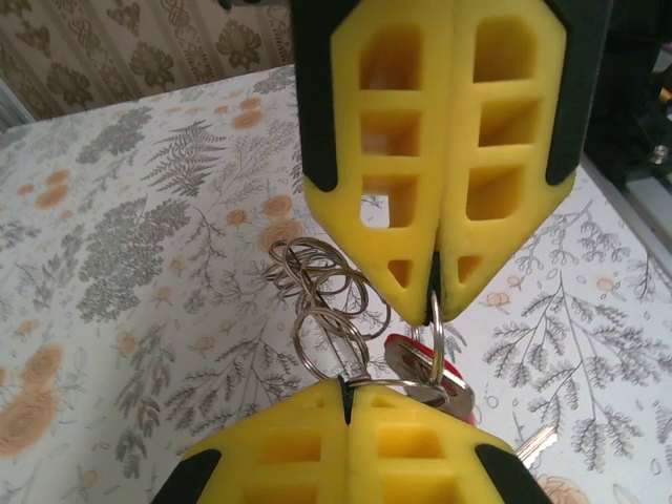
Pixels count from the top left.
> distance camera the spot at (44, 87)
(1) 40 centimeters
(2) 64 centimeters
(2) 64 centimeters
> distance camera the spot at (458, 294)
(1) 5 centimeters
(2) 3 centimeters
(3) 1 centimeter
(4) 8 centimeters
(4) 8 centimeters
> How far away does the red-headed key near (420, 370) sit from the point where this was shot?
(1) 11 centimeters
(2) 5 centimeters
(1) 11 centimeters
